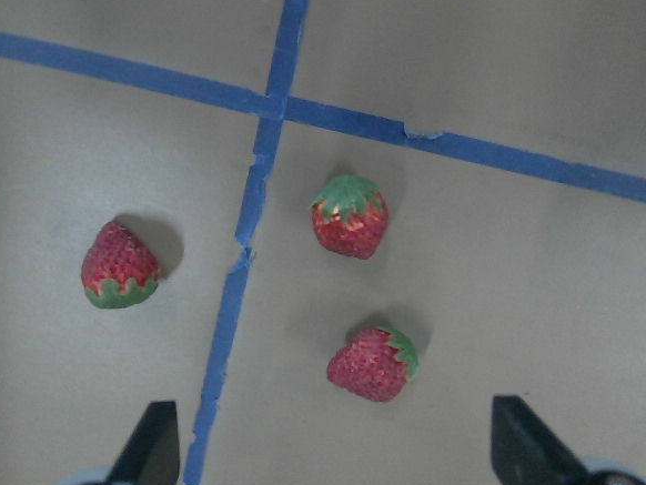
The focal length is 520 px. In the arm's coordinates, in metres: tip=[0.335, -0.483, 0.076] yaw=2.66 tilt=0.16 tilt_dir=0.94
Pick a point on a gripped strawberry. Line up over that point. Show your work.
Gripped strawberry: pixel (119, 270)
Spot straight below the gripper: (323, 305)
Offset right in the picture ≈ -0.082 m
Offset up in the picture ≈ 0.029 m
Picture right, in the arm's axes = (cos(yaw), sin(yaw)) = (cos(2.66), sin(2.66)) = (-0.886, 0.463)
Picture up, in the arm's axes = (-sin(yaw), cos(yaw)) = (-0.463, -0.886)
Move = offset right · picture right + offset up · picture up = -0.082 · (-0.886, 0.463) + 0.029 · (-0.463, -0.886) = (0.059, -0.064) m
Target = tip + move = (0.335, -0.483) + (0.059, -0.064) = (0.394, -0.547) m
Distance to move = √(0.059² + (-0.064)²) = 0.087 m
Lined up before moving (within 0.02 m)? 0.087 ≥ 0.02, so no
